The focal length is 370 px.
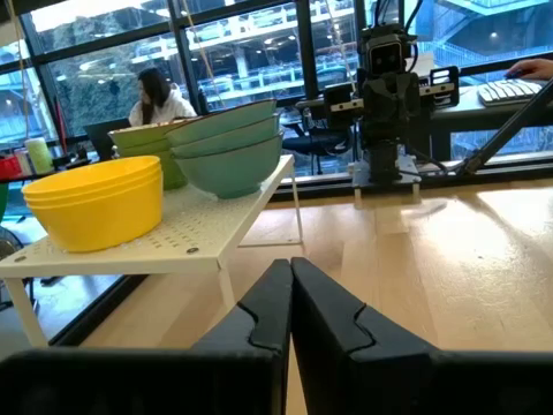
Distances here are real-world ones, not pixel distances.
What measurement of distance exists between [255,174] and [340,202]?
39.5 centimetres

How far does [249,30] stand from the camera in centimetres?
303.3

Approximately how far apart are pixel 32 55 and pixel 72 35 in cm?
45.0

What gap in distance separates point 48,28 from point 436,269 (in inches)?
153.12

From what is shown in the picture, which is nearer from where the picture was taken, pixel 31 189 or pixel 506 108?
pixel 31 189

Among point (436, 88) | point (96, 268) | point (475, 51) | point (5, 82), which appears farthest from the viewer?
point (5, 82)

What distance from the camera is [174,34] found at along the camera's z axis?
3.109 meters

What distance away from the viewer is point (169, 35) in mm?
3127

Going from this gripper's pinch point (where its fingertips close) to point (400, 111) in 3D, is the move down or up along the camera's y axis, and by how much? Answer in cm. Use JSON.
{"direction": "up", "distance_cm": 15.9}

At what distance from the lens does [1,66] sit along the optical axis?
328.5 cm

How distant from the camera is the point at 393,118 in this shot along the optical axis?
0.574 m

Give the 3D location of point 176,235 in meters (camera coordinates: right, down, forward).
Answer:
(-0.084, 0.024, 0.309)

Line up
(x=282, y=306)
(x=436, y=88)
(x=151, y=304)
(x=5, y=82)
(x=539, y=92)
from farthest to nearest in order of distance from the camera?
(x=5, y=82) > (x=539, y=92) > (x=436, y=88) > (x=151, y=304) > (x=282, y=306)

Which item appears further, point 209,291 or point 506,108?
point 506,108

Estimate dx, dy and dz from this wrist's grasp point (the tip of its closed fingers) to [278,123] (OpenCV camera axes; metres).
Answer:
(-0.003, -0.101, 0.255)

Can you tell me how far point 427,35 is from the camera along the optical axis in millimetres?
2857

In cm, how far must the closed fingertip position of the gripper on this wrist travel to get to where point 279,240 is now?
50.3

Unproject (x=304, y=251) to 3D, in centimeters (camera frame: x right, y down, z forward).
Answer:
(4.1, 6.6, 55.7)

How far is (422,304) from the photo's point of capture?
398mm

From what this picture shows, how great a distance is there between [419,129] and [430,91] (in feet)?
1.868

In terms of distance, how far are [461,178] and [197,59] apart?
9.619 ft

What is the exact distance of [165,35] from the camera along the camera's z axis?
312.7 centimetres

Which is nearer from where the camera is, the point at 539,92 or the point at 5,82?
the point at 539,92

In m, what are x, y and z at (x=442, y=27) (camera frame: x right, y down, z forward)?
(1.233, -1.340, 2.829)

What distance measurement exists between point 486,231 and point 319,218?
258 mm

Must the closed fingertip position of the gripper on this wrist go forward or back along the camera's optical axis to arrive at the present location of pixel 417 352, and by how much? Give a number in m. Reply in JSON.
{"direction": "back", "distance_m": 0.055}

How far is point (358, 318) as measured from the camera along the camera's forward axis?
0.068 m
